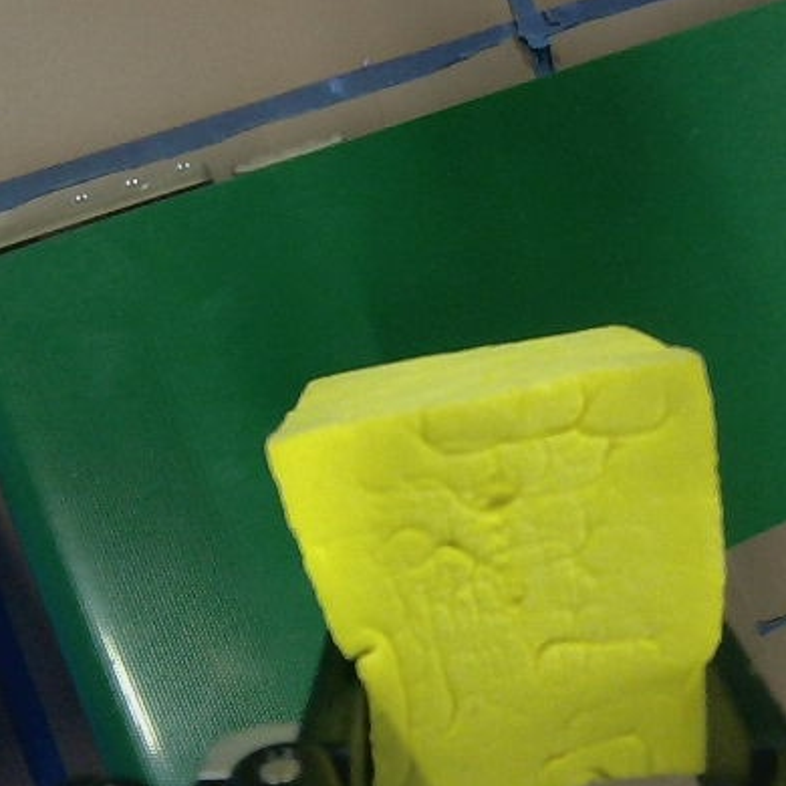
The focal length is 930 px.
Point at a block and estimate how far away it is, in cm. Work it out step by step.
Pixel: (508, 579)
Edge pixels: (323, 612), (725, 534)
Size in the image = √((725 - 323)² + (612 - 534)²) = 409 px
Actual size ≈ 5.9 cm
Depth = focal length × actual size / size in the image = 930 × 5.9 / 409 = 13.4 cm
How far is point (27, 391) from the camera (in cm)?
23.4
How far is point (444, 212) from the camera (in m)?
0.258
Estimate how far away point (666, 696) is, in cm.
13.7
